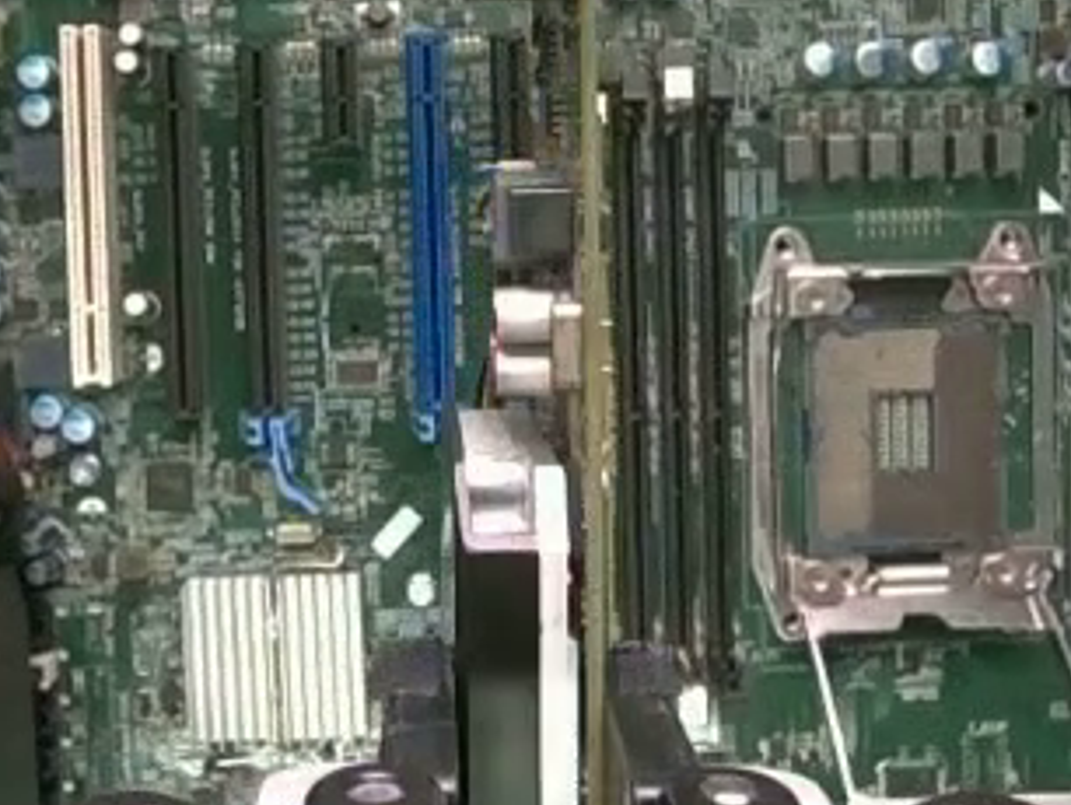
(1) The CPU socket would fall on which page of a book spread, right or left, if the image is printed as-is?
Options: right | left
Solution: right
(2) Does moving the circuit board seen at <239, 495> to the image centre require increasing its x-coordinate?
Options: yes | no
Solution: yes
